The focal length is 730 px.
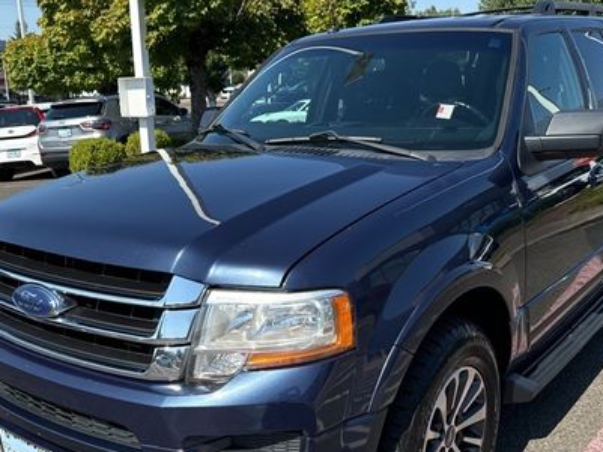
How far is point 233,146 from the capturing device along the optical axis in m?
3.47

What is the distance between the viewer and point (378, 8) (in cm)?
1757

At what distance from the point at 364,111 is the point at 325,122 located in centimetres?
19

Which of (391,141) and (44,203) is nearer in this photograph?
(44,203)

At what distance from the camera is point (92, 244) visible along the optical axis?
7.35 ft

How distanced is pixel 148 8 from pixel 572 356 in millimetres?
11196

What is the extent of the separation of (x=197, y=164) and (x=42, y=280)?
3.05 ft

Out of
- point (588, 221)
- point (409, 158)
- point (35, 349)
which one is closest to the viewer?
point (35, 349)

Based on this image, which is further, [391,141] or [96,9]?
[96,9]

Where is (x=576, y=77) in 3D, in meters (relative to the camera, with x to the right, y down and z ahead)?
(1.44, -0.78, 3.84)

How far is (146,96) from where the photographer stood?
10.3m

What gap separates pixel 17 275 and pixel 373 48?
82.8 inches

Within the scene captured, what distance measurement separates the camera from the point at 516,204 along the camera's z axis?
2883 millimetres

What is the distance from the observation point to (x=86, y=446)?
2222 mm

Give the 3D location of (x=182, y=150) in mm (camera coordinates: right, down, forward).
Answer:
(-569, -360, 3493)

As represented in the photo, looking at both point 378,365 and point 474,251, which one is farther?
point 474,251

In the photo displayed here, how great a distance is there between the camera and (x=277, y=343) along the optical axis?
2053 millimetres

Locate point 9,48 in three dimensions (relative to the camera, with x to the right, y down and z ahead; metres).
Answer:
(-10.89, -6.62, 27.30)

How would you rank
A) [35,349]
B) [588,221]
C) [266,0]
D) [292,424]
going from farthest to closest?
1. [266,0]
2. [588,221]
3. [35,349]
4. [292,424]

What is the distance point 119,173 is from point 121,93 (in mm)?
7633

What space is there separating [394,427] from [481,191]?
0.96 meters

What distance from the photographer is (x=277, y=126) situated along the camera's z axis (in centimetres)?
360

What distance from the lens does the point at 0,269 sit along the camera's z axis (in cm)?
255
